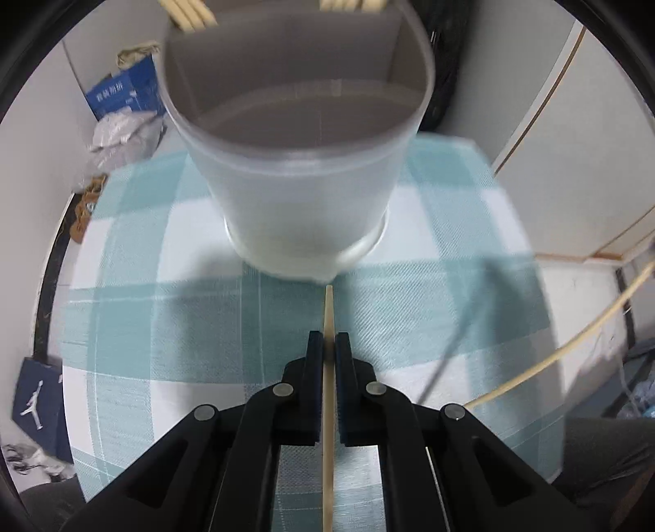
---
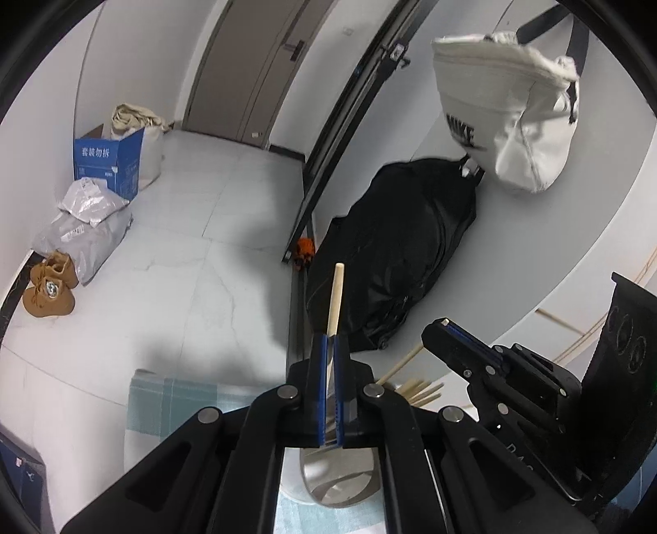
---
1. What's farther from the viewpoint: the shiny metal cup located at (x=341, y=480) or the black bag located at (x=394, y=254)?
The black bag is the more distant one.
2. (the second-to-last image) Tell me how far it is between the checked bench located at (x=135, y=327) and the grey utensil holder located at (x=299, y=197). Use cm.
Just about 15.0 cm.
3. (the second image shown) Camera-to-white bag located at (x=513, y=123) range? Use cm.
19.6 cm from the camera.
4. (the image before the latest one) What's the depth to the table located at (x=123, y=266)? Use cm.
Depth: 15.9 cm.
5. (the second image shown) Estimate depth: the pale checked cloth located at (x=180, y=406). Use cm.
Estimated at 24.8 cm.
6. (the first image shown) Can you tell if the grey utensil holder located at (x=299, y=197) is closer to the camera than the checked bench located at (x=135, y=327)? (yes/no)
Yes
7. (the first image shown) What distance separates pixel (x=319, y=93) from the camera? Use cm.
Pixel (x=319, y=93) sits about 8.3 cm away.
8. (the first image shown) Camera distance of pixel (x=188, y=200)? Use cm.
Depth: 18.7 cm.
